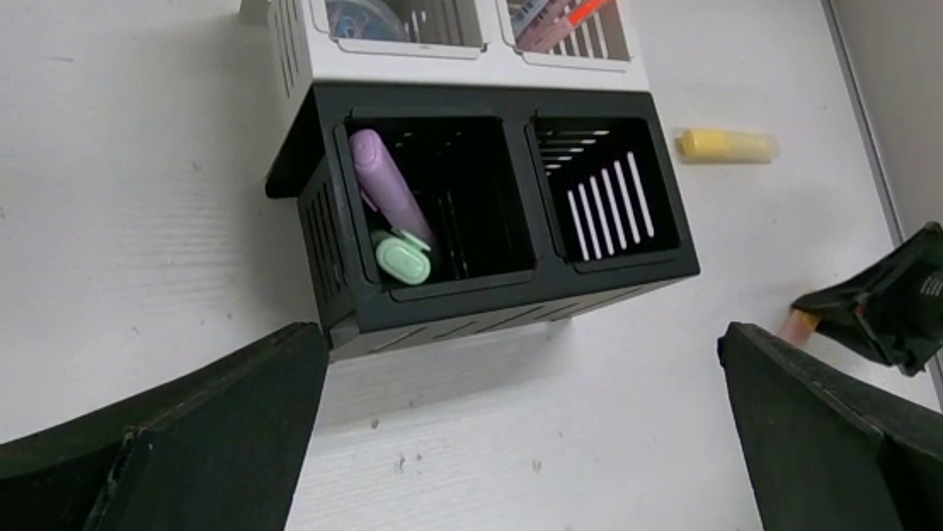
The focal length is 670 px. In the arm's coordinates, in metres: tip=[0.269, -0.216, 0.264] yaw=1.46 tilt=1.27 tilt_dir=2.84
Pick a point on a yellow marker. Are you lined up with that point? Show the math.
Yellow marker: at (698, 143)
Going straight down, the gripper lands at: (300, 427)
Error right in the image ≈ 0.285 m
Error up in the image ≈ 0.236 m
Image right, in the arm's axes = (cos(yaw), sin(yaw)) = (cos(1.46), sin(1.46)) = (0.111, 0.994)
Image up, in the arm's axes = (-sin(yaw), cos(yaw)) = (-0.994, 0.111)
Move = error right * image right + error up * image up = 0.285 * (0.111, 0.994) + 0.236 * (-0.994, 0.111) = (-0.203, 0.309) m
Goal = tip + move = (0.269, -0.216) + (-0.203, 0.309) = (0.066, 0.093) m
Length of the move = sqrt((-0.203)^2 + 0.309^2) = 0.370 m
Lined up (within 0.02 m)? 0.370 >= 0.02, so no
